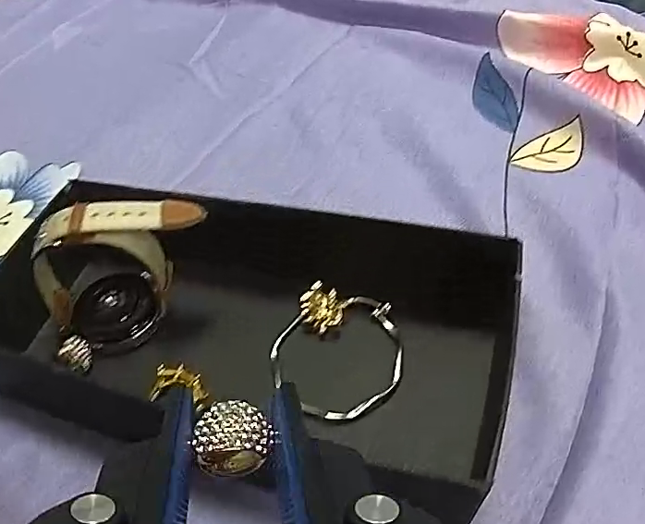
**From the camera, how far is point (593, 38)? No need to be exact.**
~13 inches

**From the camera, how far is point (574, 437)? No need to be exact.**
~7 inches

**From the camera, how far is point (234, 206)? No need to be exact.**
~9 inches

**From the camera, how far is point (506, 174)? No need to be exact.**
~11 inches

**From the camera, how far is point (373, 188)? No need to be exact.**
~11 inches

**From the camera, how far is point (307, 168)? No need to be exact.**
~11 inches

